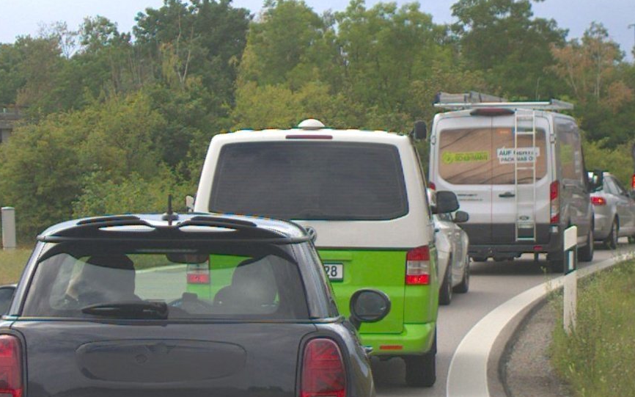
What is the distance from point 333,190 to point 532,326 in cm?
817

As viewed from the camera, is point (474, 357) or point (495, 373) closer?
point (495, 373)

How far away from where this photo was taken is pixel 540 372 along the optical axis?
21178 mm

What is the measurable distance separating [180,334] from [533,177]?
27863 millimetres

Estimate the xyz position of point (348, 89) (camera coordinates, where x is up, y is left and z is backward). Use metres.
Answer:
(3.32, -0.96, -77.76)

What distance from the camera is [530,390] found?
1942cm

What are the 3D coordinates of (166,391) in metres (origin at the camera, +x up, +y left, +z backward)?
(-0.75, 0.59, -9.81)

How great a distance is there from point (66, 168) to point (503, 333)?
4938 centimetres

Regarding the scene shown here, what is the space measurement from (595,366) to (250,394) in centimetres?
1104

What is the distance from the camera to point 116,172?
6869 centimetres

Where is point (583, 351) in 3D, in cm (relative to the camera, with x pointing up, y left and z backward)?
(-135, -235, -2243)

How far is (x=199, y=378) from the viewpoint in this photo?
974cm

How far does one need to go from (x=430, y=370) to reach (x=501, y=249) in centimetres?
1875

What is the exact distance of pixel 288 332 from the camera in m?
9.70

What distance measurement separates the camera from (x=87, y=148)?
73.2m

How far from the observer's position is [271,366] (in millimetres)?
9709

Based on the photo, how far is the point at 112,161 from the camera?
72.6 m

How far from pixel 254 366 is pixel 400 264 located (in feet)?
27.6

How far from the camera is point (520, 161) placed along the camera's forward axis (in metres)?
37.4
